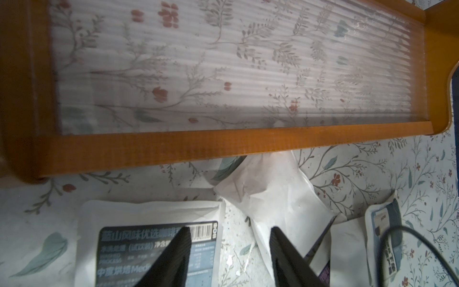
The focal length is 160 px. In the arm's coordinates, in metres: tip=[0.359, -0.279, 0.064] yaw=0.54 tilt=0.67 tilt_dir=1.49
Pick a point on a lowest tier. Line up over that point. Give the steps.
Lowest tier: pixel (199, 146)
Where the gripper would land: (206, 209)
Gap right in the picture: about -0.012 m
Gap up in the picture: about 0.049 m
Picture right, in the arm's axes = (cos(yaw), sin(yaw)) = (cos(0.54), sin(0.54)) = (0.858, 0.514)
Picture up, in the arm's axes = (-sin(yaw), cos(yaw)) = (-0.514, 0.858)
Move = gap right * picture right + gap up * picture up = -0.012 * (0.858, 0.514) + 0.049 * (-0.514, 0.858) = (-0.035, 0.036) m
New position = tip + move = (0.359, -0.279) + (-0.035, 0.036) = (0.324, -0.243) m
Distance to move = sqrt((-0.035)^2 + 0.036^2) = 0.050 m
Lined up to begin with (within 0.02 m)? 0.050 >= 0.02, so no
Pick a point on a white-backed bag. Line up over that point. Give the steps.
White-backed bag: pixel (273, 198)
Where the gripper would land: (206, 209)
Gap right in the picture: about 0.057 m
Gap up in the picture: about 0.007 m
Picture right, in the arm's axes = (cos(yaw), sin(yaw)) = (cos(0.54), sin(0.54)) = (0.858, 0.514)
Picture up, in the arm's axes = (-sin(yaw), cos(yaw)) = (-0.514, 0.858)
Move = gap right * picture right + gap up * picture up = 0.057 * (0.858, 0.514) + 0.007 * (-0.514, 0.858) = (0.045, 0.035) m
New position = tip + move = (0.359, -0.279) + (0.045, 0.035) = (0.404, -0.244) m
Distance to move = sqrt(0.045^2 + 0.035^2) = 0.057 m
Lined up to begin with (within 0.02 m)? 0.057 >= 0.02, so no
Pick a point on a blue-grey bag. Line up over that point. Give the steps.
Blue-grey bag: pixel (149, 248)
Where the gripper would land: (206, 209)
Gap right in the picture: about -0.043 m
Gap up in the picture: about -0.022 m
Picture right, in the arm's axes = (cos(yaw), sin(yaw)) = (cos(0.54), sin(0.54)) = (0.858, 0.514)
Picture up, in the arm's axes = (-sin(yaw), cos(yaw)) = (-0.514, 0.858)
Move = gap right * picture right + gap up * picture up = -0.043 * (0.858, 0.514) + (-0.022) * (-0.514, 0.858) = (-0.026, -0.041) m
New position = tip + move = (0.359, -0.279) + (-0.026, -0.041) = (0.333, -0.320) m
Distance to move = sqrt((-0.026)^2 + (-0.041)^2) = 0.049 m
Lined up to begin with (within 0.02 m)? 0.049 >= 0.02, so no
